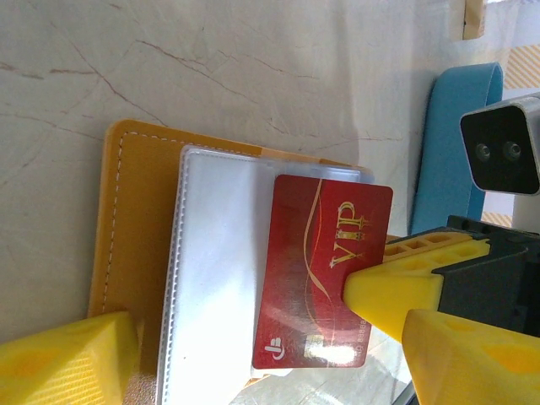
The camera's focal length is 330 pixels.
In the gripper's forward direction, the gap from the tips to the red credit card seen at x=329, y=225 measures 5.4 centimetres.
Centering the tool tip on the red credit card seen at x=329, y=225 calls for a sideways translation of 2.6 centimetres right.
